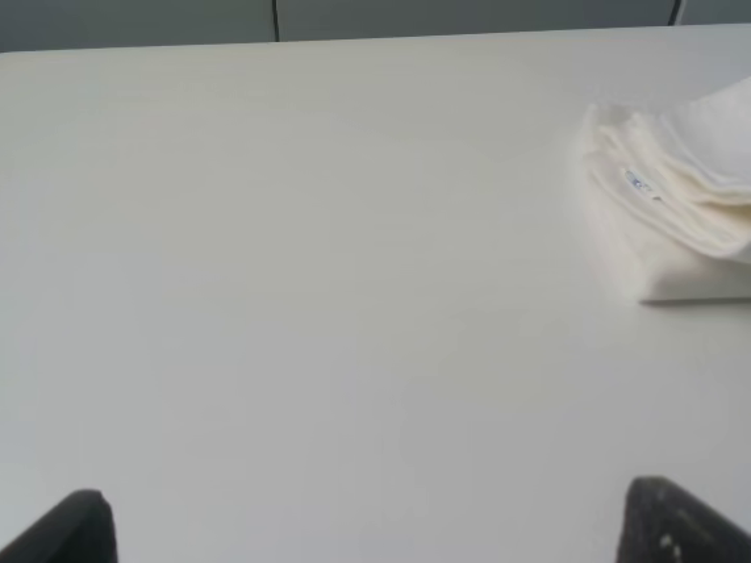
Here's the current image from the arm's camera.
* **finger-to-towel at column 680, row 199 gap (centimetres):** 42.3
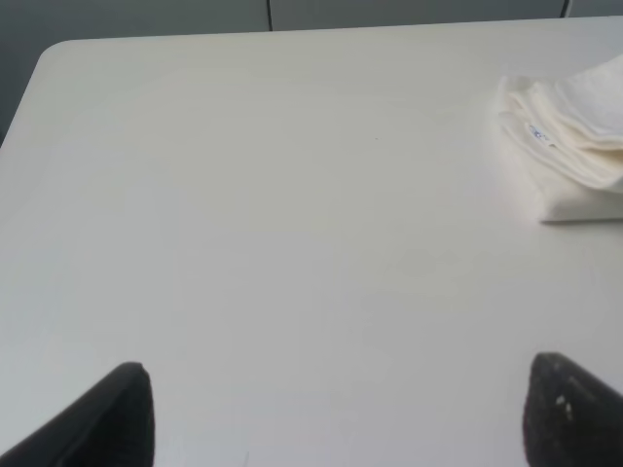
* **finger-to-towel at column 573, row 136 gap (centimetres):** 43.1
